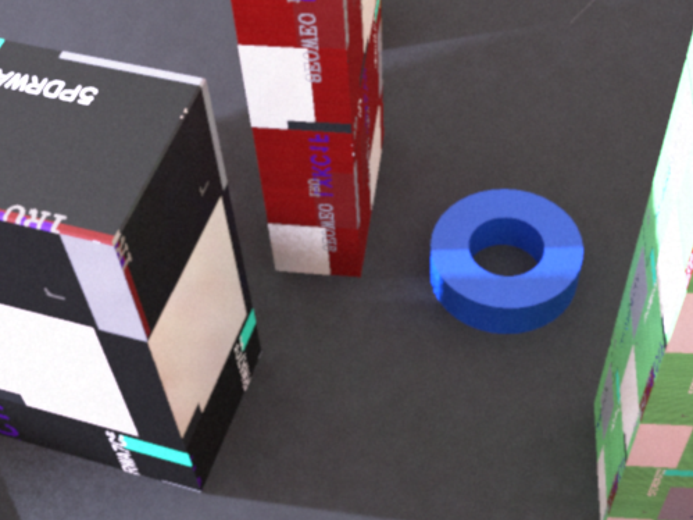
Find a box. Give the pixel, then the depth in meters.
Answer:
[64,248], 0.314 meters

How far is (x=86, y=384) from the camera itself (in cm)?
38.1

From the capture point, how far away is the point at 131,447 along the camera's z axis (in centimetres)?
41.3

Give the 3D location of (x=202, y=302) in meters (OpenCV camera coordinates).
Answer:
(-0.050, 0.015, 0.382)

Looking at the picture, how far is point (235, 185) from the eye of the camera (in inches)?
20.66

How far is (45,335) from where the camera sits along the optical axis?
0.362m

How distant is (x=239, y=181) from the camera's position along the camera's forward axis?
1.726 feet

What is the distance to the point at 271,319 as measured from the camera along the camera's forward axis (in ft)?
1.564

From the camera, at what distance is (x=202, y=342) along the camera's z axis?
1.282 feet

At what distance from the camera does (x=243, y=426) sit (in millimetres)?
445
